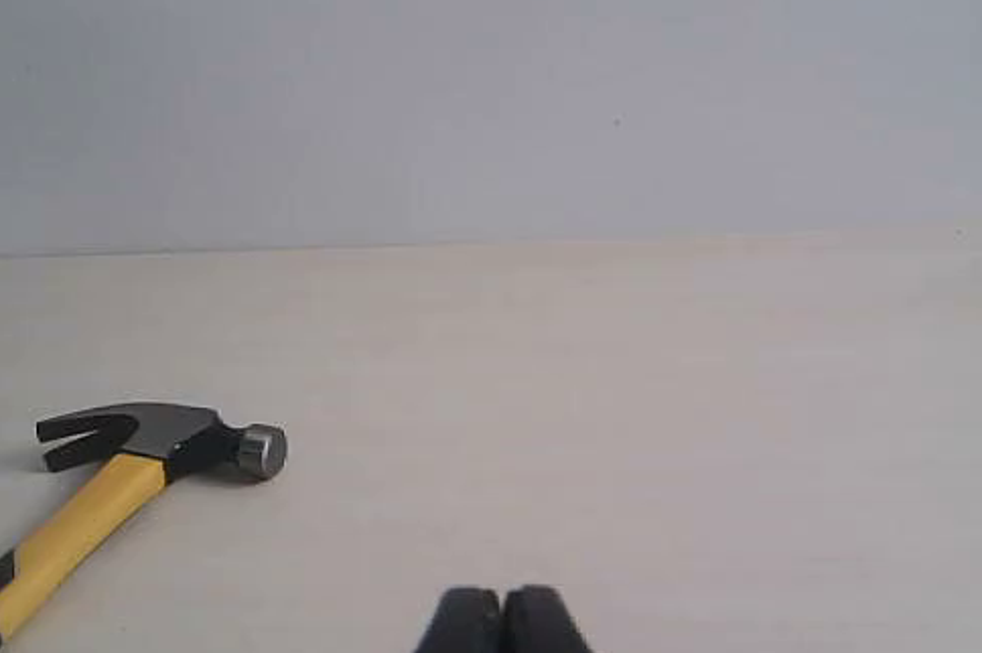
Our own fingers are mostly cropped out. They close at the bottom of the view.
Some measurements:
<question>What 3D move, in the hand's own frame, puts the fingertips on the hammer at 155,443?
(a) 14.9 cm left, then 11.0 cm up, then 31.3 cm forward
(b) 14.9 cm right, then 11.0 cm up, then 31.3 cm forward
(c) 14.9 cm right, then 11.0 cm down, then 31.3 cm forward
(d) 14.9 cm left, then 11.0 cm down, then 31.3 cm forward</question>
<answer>d</answer>
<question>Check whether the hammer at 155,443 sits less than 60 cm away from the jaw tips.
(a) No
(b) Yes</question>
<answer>b</answer>
